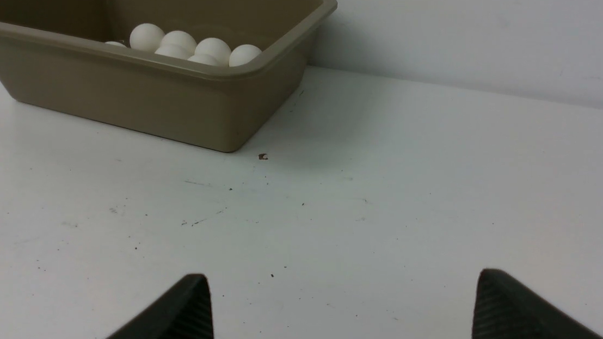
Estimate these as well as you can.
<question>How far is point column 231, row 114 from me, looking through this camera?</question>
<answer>0.402 m</answer>
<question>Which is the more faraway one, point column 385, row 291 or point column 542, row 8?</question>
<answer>point column 542, row 8</answer>
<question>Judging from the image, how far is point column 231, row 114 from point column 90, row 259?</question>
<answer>0.150 m</answer>
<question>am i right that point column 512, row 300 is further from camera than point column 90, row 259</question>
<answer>no</answer>
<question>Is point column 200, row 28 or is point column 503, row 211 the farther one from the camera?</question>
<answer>point column 200, row 28</answer>
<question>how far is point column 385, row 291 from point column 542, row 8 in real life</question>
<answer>0.362 m</answer>
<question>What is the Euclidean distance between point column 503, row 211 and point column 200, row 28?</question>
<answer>0.403 m</answer>
